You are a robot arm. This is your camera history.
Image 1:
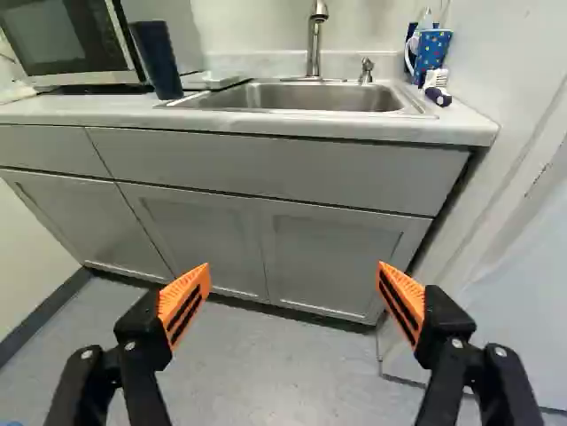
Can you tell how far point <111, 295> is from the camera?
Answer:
Looks like 105.3 cm.
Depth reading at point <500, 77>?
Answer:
The camera is 36.8 cm from point <500, 77>.
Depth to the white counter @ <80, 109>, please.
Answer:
About 53.1 cm.
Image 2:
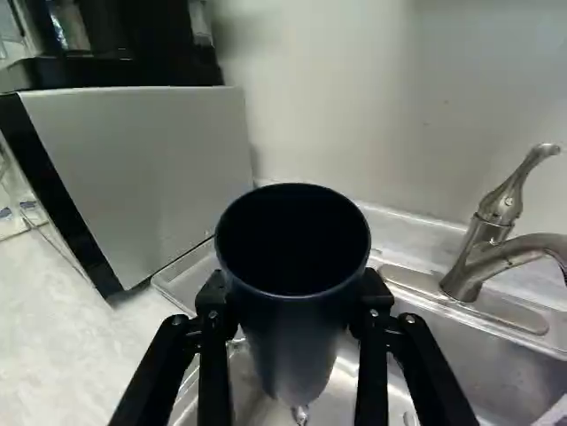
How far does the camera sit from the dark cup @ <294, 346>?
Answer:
The dark cup @ <294, 346> sits about 11.1 cm away.
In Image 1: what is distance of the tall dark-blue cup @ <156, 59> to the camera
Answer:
The depth is 52.0 cm.
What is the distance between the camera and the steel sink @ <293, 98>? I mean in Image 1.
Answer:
Roughly 81.9 cm from the viewpoint.
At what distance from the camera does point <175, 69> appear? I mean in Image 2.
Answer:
Somewhere near 36.8 cm.
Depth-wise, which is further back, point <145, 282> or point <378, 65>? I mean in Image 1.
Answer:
Point <145, 282> is deeper.
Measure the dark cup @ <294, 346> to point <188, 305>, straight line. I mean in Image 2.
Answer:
~31.7 cm
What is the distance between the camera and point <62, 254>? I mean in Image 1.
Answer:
It's roughly 105.7 cm from the lens.
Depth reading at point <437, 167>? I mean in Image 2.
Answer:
About 39.7 cm from the camera.
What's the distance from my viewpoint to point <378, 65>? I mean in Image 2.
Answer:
Point <378, 65> sits about 37.2 cm away.
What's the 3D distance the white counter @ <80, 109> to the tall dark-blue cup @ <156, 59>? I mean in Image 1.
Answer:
I'd say 23.8 cm.
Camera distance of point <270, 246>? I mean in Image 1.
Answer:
Somewhere near 68.8 cm.
